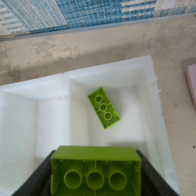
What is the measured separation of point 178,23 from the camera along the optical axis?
0.213 m

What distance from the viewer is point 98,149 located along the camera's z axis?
0.294 ft

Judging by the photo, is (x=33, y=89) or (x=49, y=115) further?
(x=49, y=115)

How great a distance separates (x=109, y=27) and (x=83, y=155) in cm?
25.6

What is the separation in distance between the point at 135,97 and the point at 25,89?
0.193 m

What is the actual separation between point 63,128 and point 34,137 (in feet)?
0.436

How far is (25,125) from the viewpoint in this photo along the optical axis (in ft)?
0.700

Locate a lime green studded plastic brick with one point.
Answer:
(95, 171)

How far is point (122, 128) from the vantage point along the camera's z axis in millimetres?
198

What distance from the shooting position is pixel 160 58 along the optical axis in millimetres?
209

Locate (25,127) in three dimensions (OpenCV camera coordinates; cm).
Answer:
(-14.3, 5.3, 21.2)

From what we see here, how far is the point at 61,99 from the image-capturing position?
151 mm

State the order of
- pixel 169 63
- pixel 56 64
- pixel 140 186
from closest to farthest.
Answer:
pixel 140 186 → pixel 169 63 → pixel 56 64

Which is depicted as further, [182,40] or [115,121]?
[182,40]

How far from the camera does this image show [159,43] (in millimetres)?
215

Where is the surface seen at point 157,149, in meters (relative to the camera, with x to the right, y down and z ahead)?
(0.065, 0.053, 0.123)

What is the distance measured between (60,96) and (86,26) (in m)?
0.224

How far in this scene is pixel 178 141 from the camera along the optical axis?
0.586ft
